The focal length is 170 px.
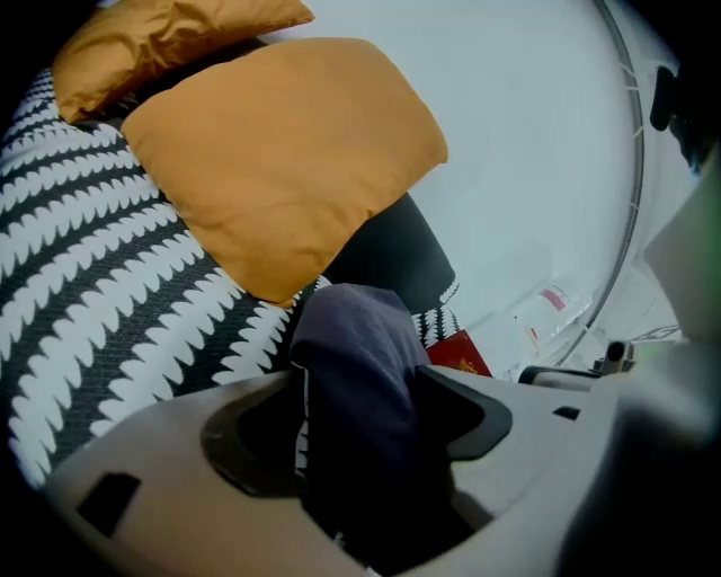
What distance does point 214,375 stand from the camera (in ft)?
0.355

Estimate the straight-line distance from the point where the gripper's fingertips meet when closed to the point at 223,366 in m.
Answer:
0.131

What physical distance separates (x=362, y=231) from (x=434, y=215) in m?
0.271

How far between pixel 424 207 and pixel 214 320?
0.571 m

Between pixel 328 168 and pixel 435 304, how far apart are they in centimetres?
58.5

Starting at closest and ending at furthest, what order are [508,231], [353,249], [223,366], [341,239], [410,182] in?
[223,366] → [341,239] → [410,182] → [353,249] → [508,231]

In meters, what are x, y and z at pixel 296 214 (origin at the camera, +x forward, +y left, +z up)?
(0.168, 0.070, 0.079)

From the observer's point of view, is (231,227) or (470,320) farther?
(470,320)

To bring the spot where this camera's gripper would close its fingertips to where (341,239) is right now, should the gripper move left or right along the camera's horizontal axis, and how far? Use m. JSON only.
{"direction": "left", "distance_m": 0.034}

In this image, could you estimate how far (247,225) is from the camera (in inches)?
5.91

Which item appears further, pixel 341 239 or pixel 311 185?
pixel 341 239

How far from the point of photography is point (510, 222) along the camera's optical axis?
1.756ft

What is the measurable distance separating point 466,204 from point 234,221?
636 millimetres

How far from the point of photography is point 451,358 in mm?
419

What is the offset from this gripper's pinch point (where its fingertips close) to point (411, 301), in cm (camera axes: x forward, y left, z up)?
(47.5, -16.9, 0.5)

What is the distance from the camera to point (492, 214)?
1.691 feet

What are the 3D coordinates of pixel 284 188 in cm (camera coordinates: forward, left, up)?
(15.4, 8.1, 10.4)

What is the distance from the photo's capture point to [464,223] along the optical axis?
0.533 m

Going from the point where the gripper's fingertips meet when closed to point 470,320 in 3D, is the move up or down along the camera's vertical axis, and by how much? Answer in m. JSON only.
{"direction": "down", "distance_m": 0.136}

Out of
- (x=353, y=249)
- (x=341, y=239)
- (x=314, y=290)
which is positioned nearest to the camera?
(x=341, y=239)

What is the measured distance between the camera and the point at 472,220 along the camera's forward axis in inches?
20.72

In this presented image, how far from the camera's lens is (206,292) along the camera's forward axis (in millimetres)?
140

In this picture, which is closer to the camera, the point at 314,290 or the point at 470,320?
the point at 314,290

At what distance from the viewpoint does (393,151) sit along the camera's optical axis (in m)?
0.210

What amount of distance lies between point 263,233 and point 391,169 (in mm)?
193

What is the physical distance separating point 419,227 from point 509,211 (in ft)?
1.386

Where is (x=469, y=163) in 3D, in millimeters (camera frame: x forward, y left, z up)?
(410, -336, 387)
